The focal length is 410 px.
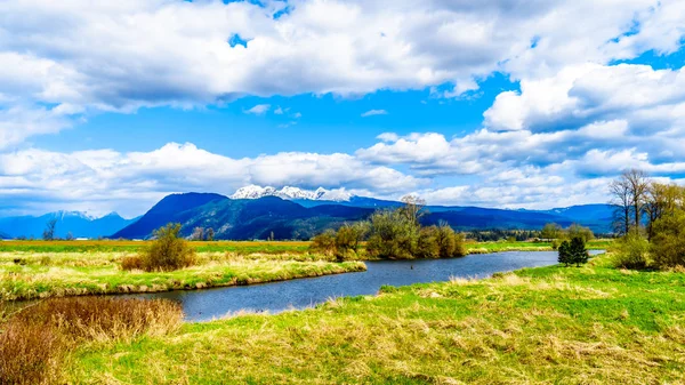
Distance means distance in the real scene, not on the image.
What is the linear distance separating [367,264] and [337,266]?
13453mm

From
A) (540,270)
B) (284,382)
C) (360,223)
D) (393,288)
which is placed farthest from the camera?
(360,223)

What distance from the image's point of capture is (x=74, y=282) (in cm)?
3272

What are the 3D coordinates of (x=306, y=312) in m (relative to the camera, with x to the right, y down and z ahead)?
(-1.79, 5.97, 20.50)

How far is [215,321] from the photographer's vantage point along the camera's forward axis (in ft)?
61.8

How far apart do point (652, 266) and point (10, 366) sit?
42.6 m

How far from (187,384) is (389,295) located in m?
15.5

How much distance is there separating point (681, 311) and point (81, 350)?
2206cm

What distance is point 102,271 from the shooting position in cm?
4025

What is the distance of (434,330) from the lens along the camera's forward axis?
49.7 feet

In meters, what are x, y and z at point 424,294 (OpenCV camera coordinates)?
(4.69, 5.84, 23.66)

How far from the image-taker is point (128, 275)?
3712 cm

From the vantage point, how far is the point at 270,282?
40.5 metres

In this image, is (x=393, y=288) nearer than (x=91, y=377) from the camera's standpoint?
No

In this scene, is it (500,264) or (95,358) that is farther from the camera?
(500,264)

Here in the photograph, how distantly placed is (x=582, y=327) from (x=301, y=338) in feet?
33.4

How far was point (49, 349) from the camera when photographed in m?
11.1

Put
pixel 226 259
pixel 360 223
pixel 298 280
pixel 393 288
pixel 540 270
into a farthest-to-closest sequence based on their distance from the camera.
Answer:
1. pixel 360 223
2. pixel 226 259
3. pixel 298 280
4. pixel 540 270
5. pixel 393 288

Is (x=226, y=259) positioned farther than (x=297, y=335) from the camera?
Yes

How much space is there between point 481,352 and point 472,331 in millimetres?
1957

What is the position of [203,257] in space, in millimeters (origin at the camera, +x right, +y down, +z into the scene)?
(-18901, 8867, 56125)

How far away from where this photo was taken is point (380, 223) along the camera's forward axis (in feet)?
260

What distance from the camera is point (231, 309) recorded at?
27422 millimetres
